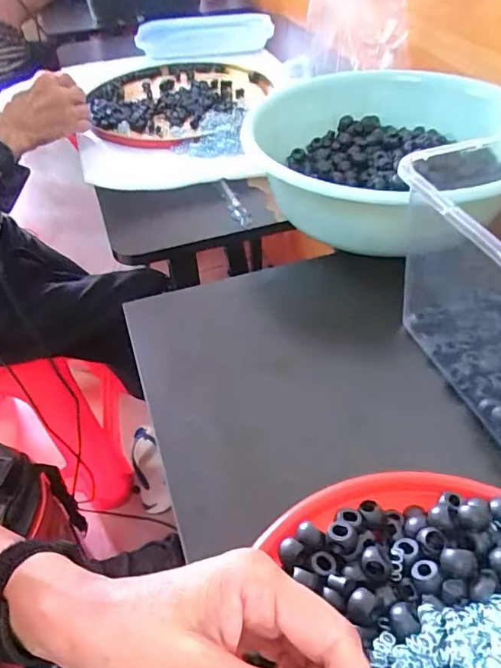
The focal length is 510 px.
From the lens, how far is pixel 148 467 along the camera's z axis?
114.0cm

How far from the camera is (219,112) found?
2.373 feet

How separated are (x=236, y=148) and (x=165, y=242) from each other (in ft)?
0.60

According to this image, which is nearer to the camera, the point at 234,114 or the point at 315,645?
the point at 315,645

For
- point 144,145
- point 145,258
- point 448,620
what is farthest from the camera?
point 144,145

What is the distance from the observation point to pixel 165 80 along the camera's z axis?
0.81 m

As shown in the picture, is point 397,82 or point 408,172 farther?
point 397,82

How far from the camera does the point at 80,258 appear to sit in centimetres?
105.1

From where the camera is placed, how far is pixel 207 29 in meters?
0.95

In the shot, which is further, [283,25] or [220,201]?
[283,25]

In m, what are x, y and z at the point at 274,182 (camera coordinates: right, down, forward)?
(0.022, -0.140, 0.477)

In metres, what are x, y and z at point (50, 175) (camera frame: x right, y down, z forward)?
(-0.397, -0.315, 1.012)

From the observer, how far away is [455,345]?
16.53 inches

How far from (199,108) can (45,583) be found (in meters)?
0.66

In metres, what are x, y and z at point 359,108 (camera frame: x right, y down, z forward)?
(0.134, -0.279, 0.644)

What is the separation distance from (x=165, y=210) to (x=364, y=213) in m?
0.24

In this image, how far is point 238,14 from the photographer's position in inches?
36.56

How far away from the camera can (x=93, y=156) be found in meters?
0.68

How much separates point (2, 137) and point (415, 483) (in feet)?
1.92

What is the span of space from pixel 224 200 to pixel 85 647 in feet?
1.63

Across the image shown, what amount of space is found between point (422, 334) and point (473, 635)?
0.825 ft

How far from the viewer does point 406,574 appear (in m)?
0.28

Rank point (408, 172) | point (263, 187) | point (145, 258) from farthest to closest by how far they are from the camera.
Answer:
point (263, 187) > point (145, 258) > point (408, 172)
